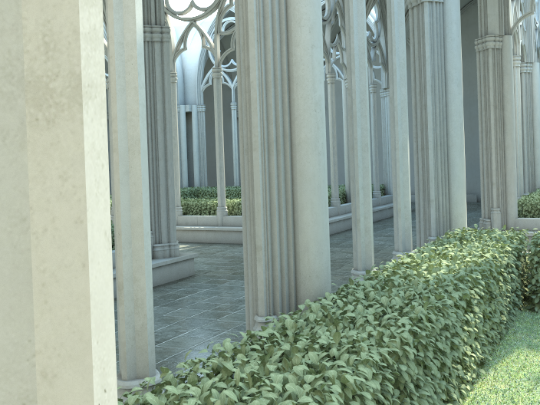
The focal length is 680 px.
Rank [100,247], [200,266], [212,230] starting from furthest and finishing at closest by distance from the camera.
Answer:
[212,230]
[200,266]
[100,247]

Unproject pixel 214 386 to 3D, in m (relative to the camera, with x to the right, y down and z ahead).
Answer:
(-0.25, 0.84, 3.17)

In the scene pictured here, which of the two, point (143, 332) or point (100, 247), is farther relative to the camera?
point (143, 332)

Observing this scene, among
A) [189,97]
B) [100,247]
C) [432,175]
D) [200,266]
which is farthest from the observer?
[189,97]

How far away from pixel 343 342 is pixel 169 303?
19.0 feet

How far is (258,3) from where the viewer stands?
179 inches

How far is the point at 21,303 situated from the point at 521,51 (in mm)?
17736

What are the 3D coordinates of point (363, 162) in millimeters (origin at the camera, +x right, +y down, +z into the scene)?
(868, -368, 6309)

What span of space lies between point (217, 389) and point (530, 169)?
601 inches

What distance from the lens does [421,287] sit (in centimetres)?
473

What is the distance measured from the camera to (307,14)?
4604mm

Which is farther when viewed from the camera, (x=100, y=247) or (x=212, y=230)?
(x=212, y=230)

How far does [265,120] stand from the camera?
15.1ft

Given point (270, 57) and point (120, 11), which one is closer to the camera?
point (120, 11)

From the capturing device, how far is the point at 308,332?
156 inches

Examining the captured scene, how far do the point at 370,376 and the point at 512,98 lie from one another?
1079 centimetres

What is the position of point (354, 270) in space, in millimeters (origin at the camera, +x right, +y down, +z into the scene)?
(795, 634, 6404)

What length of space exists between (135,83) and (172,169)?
7.68m

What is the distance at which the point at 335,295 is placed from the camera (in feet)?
15.3

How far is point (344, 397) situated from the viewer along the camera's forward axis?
3.09m

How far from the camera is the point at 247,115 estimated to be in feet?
15.4

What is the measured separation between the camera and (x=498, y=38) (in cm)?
1262

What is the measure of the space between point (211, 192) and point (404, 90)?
1815 cm
